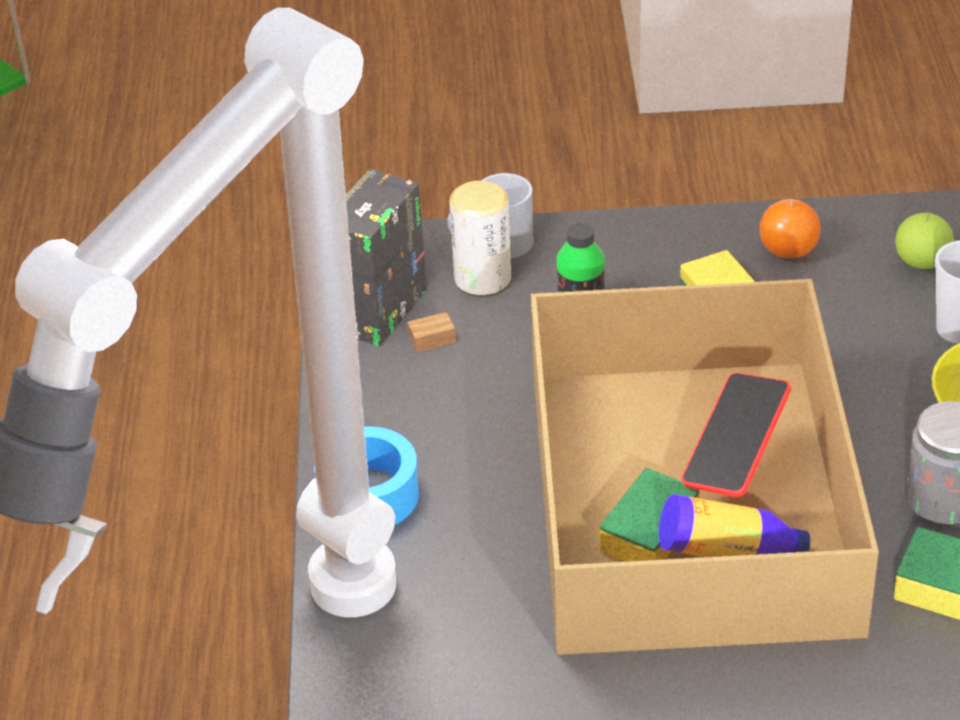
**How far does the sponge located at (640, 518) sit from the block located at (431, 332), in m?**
0.38m

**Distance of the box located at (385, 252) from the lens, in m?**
2.32m

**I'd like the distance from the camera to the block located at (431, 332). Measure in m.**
2.35m

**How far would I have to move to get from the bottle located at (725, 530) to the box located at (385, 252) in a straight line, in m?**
0.52m

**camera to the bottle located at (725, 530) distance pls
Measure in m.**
2.04m

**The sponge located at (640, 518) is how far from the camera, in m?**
2.10m

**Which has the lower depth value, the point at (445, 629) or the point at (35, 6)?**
the point at (445, 629)

